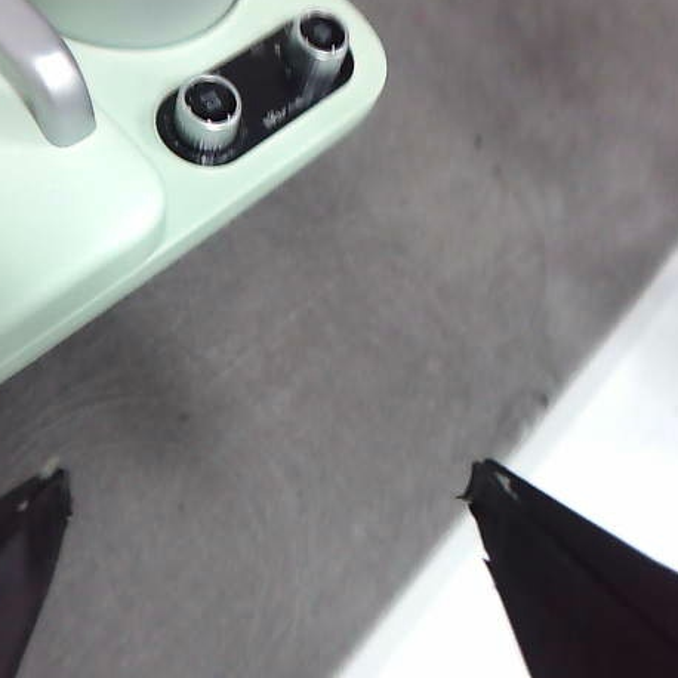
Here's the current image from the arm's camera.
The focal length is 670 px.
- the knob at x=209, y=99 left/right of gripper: left
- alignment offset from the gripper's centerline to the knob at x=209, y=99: left: 0.03 m / up: 0.06 m
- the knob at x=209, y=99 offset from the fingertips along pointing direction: 0.26 m
